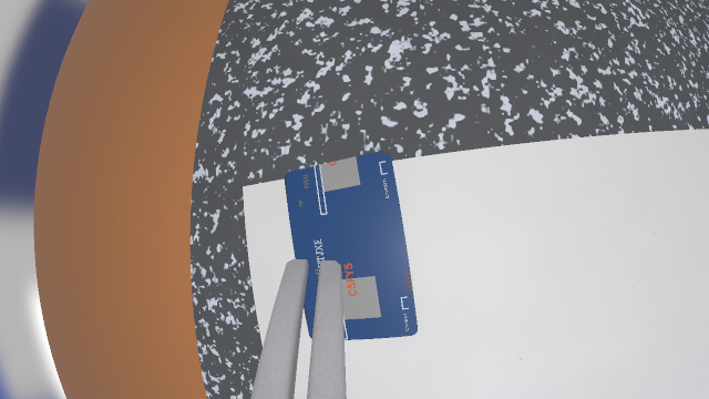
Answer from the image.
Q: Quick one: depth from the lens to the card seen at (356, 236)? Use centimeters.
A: 12.7
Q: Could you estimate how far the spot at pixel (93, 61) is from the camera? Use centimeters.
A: 148.4
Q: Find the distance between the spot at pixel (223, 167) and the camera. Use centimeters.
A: 15.1
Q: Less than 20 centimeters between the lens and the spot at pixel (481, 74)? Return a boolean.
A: True
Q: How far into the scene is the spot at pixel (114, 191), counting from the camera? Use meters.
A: 1.151
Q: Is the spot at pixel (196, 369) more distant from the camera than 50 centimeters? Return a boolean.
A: True
